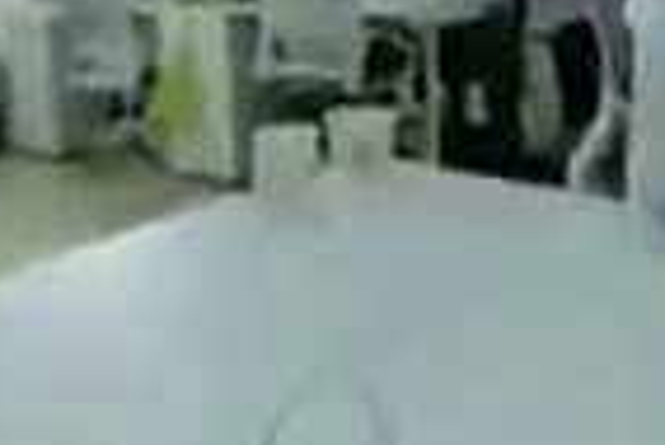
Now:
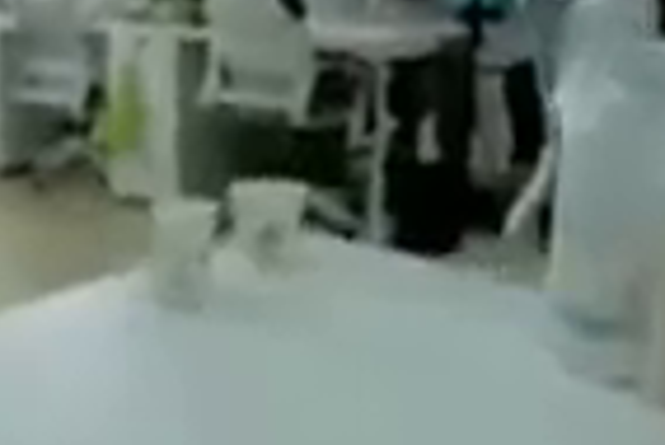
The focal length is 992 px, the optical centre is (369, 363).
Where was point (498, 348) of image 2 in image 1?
[584, 241]
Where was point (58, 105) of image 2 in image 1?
[111, 89]
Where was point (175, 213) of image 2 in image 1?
[271, 135]
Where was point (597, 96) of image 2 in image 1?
out of view
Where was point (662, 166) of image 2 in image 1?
out of view
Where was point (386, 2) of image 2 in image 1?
out of view
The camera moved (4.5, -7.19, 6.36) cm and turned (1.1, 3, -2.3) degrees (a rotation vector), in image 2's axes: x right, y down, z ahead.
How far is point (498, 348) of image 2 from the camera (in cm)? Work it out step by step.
In image 1: (584, 241)
Lens distortion: small
Without the rotation = (584, 241) rotated by (-1.1, -3, 2.3) degrees = (534, 269)
Shift in y = 269 - 348 = -79 px
Pixels from centre = 269 - 363 = -94 px
Depth = (focal length * move down - pixels from centre * move ahead) / shift = (992 * (-7.19) - (-94) * 6.36) / (-79) = (-7132.48 - (-597.84)) / (-79) = -6534.64 / (-79) = 82.7 cm
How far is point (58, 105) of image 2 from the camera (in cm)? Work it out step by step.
In image 1: (111, 89)
Lens distortion: too large to triangulate
Estimated depth ~ 430.7 cm
